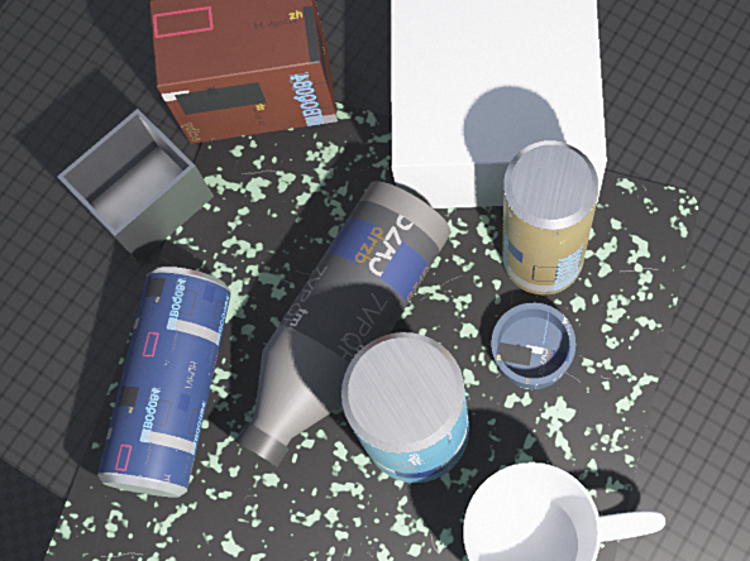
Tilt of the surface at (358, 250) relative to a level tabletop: 12 degrees
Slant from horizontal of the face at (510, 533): 0 degrees
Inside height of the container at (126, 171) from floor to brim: 2.0 in
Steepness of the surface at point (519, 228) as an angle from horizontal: 90 degrees
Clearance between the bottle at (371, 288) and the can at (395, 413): 0.4 in
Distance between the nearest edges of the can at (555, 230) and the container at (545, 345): 0.4 in
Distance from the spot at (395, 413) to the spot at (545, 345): 6.3 in
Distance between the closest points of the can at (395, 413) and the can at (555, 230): 3.2 in
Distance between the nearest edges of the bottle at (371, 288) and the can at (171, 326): 0.9 in
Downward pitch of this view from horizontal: 72 degrees
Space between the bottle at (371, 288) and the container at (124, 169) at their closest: 3.8 in
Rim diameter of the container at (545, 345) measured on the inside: 1.8 in
